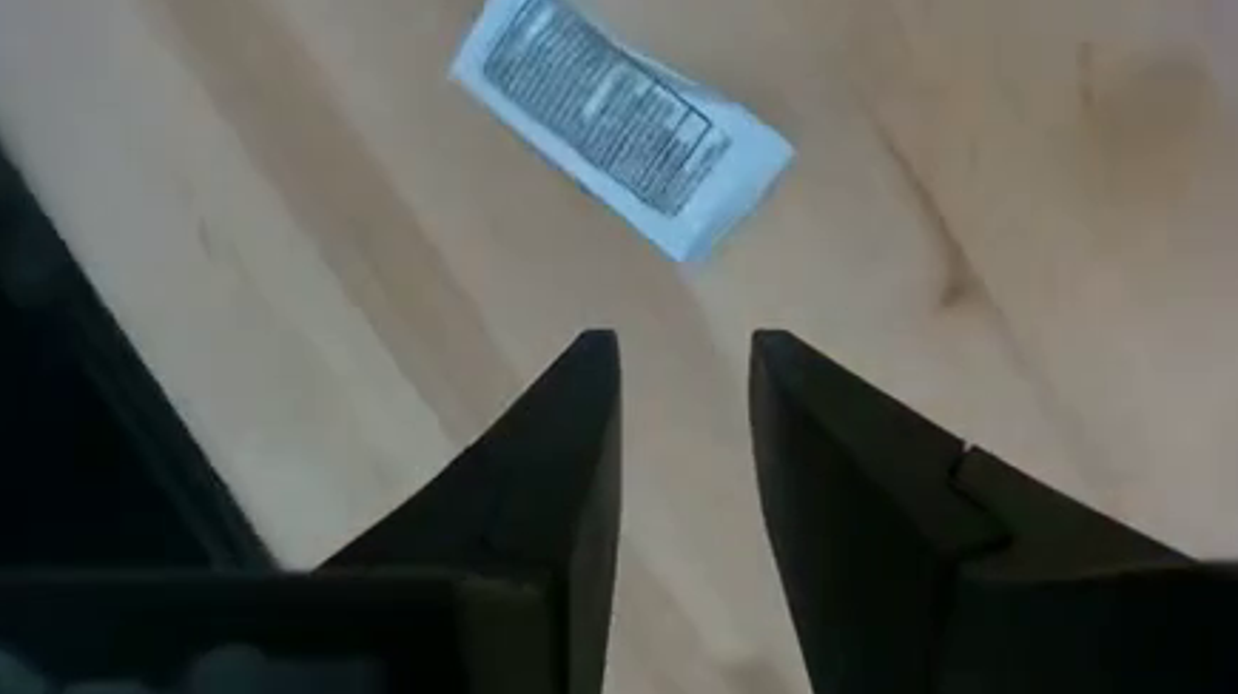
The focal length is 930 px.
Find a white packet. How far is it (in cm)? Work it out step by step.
Position in the image: (655, 143)
Endpoints: (484, 7), (746, 212)
Size in pixels = √((746 − 484)² + (212 − 7)²) = 333 px
Actual size ≈ 6.3 cm
Distance from the camera = focal length × actual size / size in pixels = 930 × 6.3 / 333 = 17.6 cm
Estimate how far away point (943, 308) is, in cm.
16.3
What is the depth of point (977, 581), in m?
0.056
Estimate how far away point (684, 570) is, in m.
0.199
